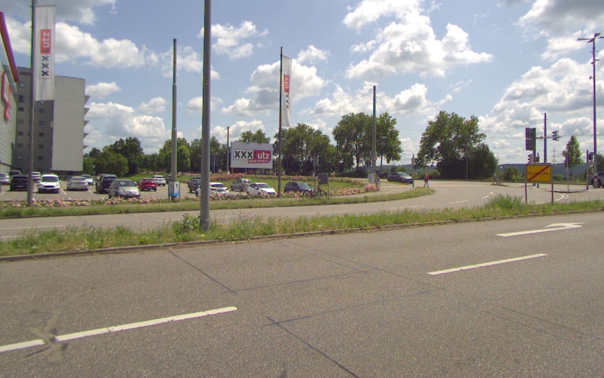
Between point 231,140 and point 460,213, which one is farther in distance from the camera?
point 231,140

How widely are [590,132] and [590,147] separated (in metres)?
1.40

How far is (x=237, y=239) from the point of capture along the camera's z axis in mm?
8071

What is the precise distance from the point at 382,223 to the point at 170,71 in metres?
19.5

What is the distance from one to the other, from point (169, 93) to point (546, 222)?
2099 cm

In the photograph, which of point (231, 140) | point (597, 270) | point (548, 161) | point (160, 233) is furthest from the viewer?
point (231, 140)

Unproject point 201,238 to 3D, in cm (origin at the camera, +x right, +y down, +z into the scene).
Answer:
(-192, 91, 783)

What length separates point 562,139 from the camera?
76111 mm

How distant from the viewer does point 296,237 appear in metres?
8.33

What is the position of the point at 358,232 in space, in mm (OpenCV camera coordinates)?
(1226, 902, 9190)

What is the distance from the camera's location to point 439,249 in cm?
742

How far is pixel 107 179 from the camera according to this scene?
129ft

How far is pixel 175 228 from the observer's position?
8454 mm

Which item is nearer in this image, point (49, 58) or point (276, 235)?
point (276, 235)

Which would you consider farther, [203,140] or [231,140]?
[231,140]

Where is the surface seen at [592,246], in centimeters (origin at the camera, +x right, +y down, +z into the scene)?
(546, 103, 817)

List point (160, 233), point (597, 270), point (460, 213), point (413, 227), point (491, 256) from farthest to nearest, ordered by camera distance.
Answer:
point (460, 213) > point (413, 227) > point (160, 233) > point (491, 256) > point (597, 270)

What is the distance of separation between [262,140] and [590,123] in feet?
154

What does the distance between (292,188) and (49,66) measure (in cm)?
1747

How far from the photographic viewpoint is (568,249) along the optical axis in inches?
308

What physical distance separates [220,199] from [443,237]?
52.2 ft

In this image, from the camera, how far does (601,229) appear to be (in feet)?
33.9

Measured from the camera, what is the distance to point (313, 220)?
980cm
